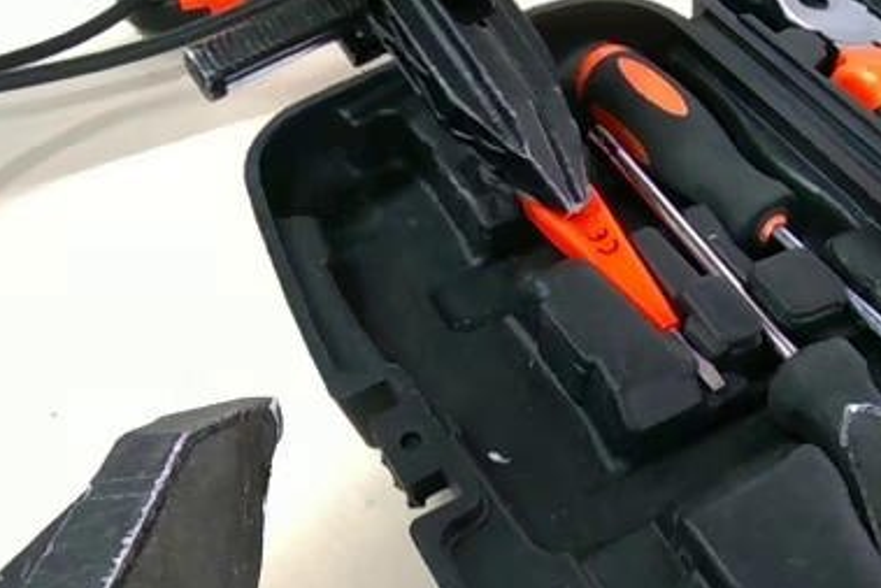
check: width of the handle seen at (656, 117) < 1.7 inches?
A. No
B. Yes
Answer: B
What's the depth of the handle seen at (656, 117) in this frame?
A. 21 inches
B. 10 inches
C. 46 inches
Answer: B
